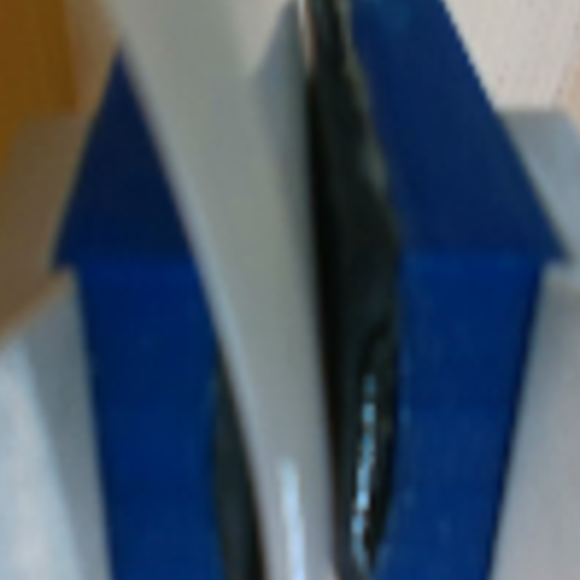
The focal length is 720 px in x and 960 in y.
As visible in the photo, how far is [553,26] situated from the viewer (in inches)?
13.17

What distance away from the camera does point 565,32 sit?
336 millimetres

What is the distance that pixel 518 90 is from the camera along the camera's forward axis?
34.8 centimetres

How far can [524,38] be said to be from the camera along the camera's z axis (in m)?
0.337

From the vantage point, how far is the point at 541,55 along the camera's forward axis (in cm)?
34.1

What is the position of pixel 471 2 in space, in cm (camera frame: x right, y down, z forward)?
(8.1, -9.6, 32.8)

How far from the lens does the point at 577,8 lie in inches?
13.06

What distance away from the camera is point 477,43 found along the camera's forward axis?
339 mm

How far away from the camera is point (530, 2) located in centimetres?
33.0

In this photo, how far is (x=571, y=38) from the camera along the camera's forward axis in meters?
0.337
